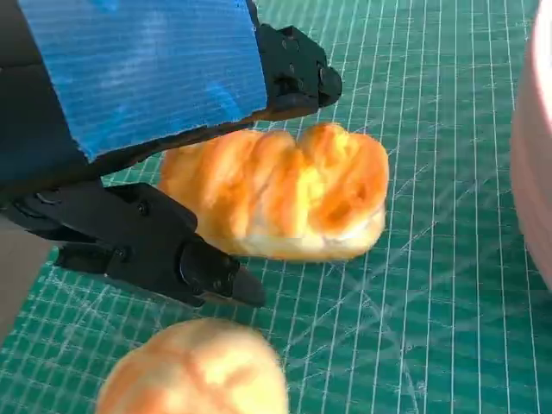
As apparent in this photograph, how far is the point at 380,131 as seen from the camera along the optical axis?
0.643 feet

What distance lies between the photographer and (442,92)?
0.656 ft

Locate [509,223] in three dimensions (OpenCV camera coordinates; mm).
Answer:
(110, 7, 158)

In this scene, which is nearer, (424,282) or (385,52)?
(424,282)

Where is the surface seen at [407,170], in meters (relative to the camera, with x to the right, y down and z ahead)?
(0.071, -0.021, 0.182)

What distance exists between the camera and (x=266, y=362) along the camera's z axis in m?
0.125

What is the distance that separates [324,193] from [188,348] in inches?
3.11

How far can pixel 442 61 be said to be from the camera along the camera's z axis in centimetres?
21.1

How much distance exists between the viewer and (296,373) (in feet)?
0.485

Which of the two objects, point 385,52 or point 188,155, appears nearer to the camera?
point 188,155

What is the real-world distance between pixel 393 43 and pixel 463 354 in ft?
0.635

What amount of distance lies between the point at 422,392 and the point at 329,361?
0.038m

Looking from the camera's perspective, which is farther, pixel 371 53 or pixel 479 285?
pixel 371 53

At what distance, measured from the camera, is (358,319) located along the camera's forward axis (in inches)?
6.01

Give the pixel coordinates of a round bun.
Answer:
(194,366)

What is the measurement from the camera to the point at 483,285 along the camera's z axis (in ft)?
0.486

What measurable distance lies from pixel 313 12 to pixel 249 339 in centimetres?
24.3

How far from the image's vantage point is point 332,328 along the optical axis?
0.502 feet

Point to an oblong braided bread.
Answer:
(277, 190)
